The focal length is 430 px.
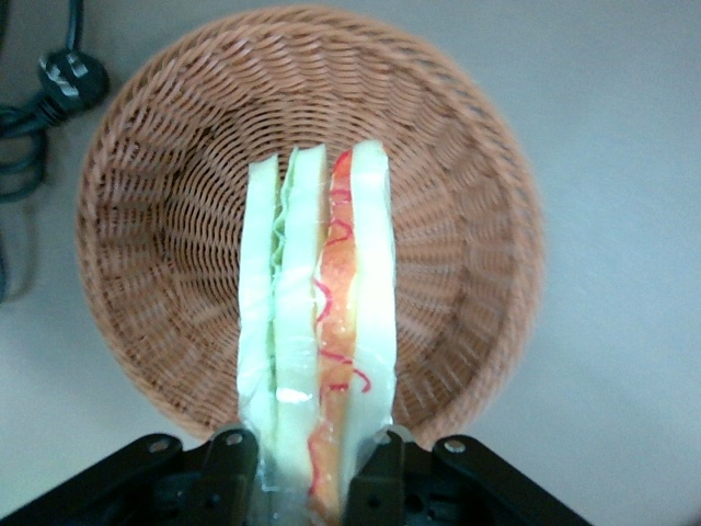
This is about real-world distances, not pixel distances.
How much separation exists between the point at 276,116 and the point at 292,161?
15.7cm

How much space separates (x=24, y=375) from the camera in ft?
1.224

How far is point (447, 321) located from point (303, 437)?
0.677ft

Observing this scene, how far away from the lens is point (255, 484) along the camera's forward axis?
0.350 feet

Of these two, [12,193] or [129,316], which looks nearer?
[129,316]

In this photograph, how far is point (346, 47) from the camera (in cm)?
22.9

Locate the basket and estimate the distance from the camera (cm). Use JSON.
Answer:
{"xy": [165, 219], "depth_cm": 30.5}

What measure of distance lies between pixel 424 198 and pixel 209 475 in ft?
0.715

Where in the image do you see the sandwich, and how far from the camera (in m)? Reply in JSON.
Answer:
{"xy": [318, 318], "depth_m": 0.113}

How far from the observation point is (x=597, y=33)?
0.841 feet

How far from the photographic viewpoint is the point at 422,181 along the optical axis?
0.901 ft

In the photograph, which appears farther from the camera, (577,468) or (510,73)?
(577,468)

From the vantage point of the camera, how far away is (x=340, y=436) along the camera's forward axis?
0.107m

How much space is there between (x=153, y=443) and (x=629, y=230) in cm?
30.1

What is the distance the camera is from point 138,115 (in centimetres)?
25.2

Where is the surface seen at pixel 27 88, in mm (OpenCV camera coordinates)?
(-235, -130, 305)

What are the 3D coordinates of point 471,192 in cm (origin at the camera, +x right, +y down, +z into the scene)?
(7.2, -4.7, 25.9)

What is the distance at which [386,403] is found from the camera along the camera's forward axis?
11.1 cm
